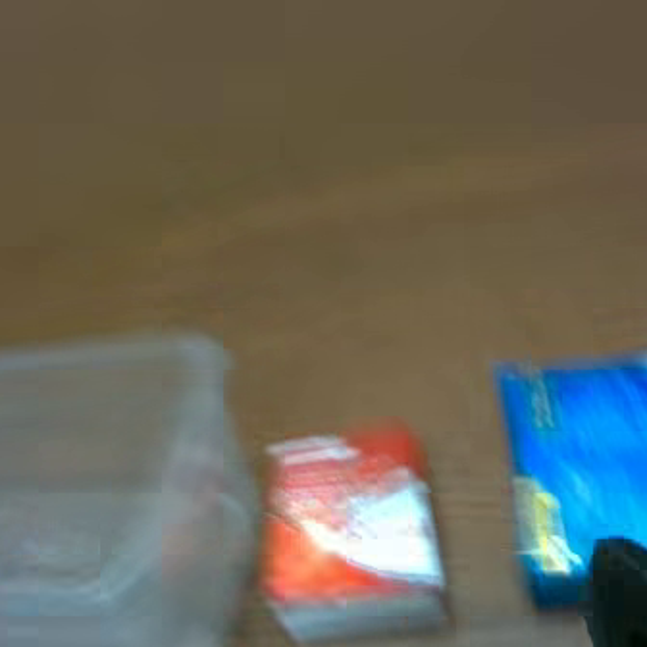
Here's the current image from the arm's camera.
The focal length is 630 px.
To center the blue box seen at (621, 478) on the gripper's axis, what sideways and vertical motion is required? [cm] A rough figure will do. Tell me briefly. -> Move 14 centimetres right and 8 centimetres down.
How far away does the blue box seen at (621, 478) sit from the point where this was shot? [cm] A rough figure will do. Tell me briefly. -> Looks like 25 centimetres.
